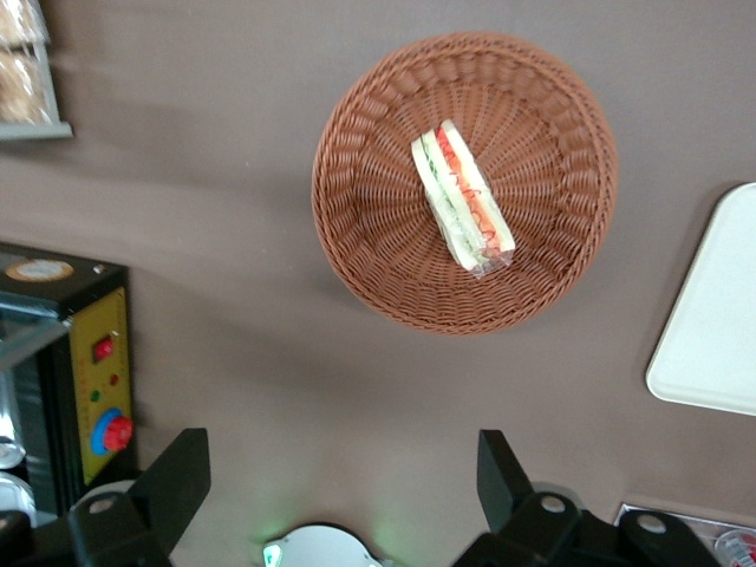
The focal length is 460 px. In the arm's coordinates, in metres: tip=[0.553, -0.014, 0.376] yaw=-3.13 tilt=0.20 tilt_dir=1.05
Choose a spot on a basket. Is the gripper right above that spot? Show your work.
Basket: at (354, 226)
Spot straight below the gripper: (401, 226)
Error right in the image ≈ -0.052 m
Error up in the image ≈ 0.002 m
Image right, in the arm's axes = (cos(yaw), sin(yaw)) = (cos(-3.13), sin(-3.13)) = (-1.000, -0.012)
Image up, in the arm's axes = (-sin(yaw), cos(yaw)) = (0.012, -1.000)
Move = error right × image right + error up × image up = -0.052 × (-1.000, -0.012) + 0.002 × (0.012, -1.000) = (0.052, -0.001) m
New position = tip + move = (0.553, -0.014) + (0.052, -0.001) = (0.605, -0.015) m
Length of the move = √(0.052² + (-0.001)²) = 0.052 m
Lined up (within 0.02 m)? 0.052 ≥ 0.02, so no
